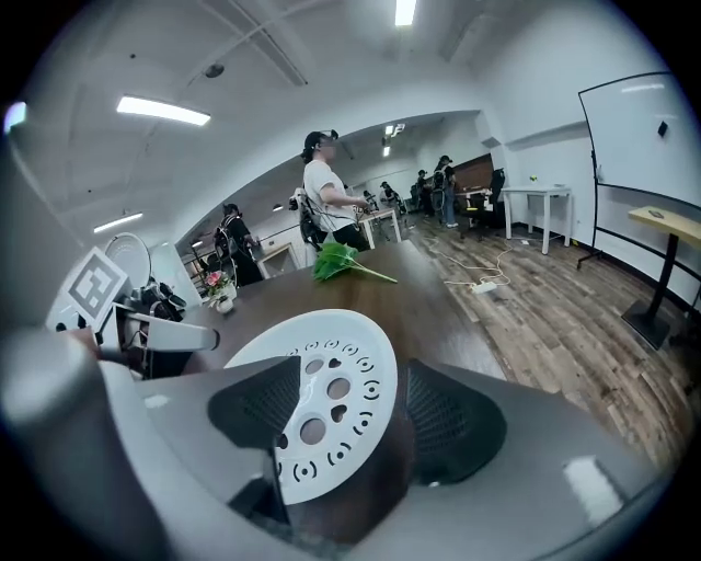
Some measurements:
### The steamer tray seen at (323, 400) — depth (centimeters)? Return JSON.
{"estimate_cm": 14.7}

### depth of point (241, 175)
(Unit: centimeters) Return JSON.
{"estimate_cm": 253.5}

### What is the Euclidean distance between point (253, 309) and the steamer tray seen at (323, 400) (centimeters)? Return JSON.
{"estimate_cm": 40.8}

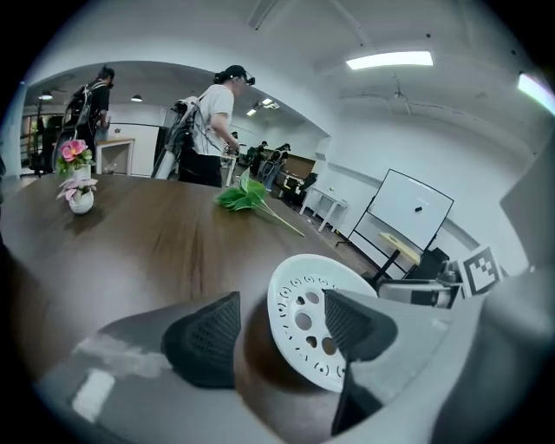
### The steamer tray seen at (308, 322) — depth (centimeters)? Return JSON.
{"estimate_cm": 16.4}

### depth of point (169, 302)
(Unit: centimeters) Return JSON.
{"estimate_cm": 11.4}

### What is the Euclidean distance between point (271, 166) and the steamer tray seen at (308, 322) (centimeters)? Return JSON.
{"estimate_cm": 420.5}

